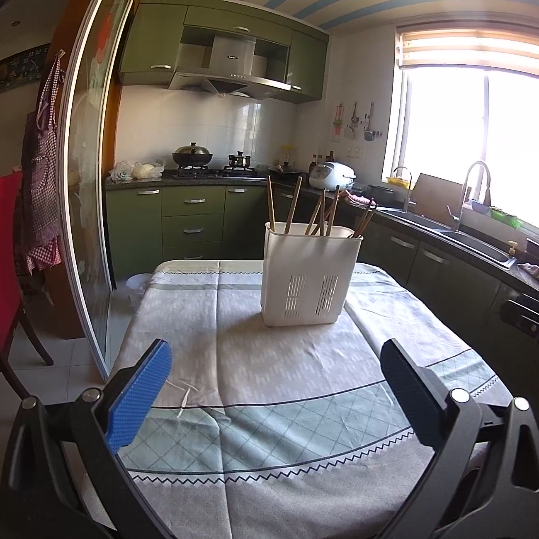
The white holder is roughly 14 cm across.
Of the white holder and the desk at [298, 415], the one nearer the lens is the desk.
